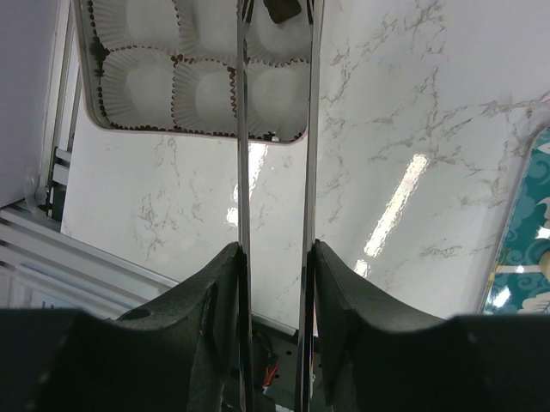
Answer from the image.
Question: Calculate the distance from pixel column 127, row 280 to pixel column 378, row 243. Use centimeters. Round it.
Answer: Roughly 29 cm

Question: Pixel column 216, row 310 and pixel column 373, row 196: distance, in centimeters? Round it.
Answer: Roughly 26 cm

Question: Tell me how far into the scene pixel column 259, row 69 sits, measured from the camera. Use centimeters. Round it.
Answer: Roughly 28 cm

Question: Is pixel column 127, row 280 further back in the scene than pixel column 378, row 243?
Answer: Yes

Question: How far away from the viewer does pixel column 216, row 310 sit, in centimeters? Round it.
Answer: Roughly 9 cm

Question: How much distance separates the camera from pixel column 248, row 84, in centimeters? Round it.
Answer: Roughly 29 cm

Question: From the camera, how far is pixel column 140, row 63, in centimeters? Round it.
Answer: Roughly 29 cm

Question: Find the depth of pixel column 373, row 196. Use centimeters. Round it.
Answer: Roughly 32 cm

